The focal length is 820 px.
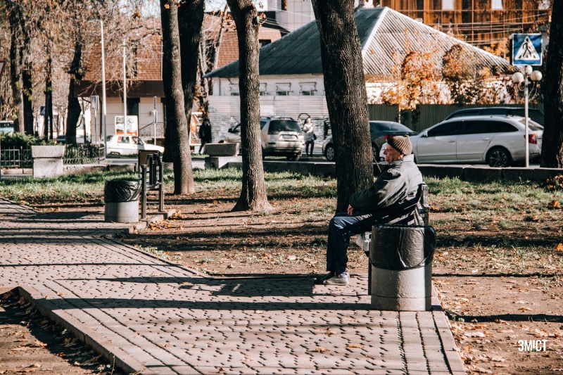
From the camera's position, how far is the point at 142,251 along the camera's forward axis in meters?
10.7

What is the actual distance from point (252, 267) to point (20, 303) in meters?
2.82

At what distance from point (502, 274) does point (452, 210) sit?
5309mm

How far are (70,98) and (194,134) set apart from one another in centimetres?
2333

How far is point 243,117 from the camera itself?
1480 centimetres

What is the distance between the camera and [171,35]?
17.6m

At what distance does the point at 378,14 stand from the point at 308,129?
530 inches

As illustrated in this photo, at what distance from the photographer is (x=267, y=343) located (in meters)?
6.09

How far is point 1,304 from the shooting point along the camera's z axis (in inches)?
318

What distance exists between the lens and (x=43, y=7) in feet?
86.3

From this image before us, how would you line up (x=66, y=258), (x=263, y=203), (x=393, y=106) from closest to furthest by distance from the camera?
(x=66, y=258) < (x=263, y=203) < (x=393, y=106)

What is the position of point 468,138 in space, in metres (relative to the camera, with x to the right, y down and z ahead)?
(5.54, -1.46, 24.22)

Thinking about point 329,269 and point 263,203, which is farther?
point 263,203

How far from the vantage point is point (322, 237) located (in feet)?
38.4

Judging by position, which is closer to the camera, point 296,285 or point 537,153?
point 296,285

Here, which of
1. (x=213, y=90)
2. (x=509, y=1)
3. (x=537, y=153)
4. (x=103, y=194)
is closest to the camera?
(x=103, y=194)

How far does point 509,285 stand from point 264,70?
39.2 metres

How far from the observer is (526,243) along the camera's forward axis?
10.8m

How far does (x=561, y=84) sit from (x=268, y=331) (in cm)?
1368

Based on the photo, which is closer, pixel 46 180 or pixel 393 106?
pixel 46 180

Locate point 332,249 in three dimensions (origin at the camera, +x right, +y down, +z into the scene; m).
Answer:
(0.51, 0.61, 8.11)

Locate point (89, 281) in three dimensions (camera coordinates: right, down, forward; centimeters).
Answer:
(-203, 99, 861)

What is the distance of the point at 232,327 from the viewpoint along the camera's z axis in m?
6.61
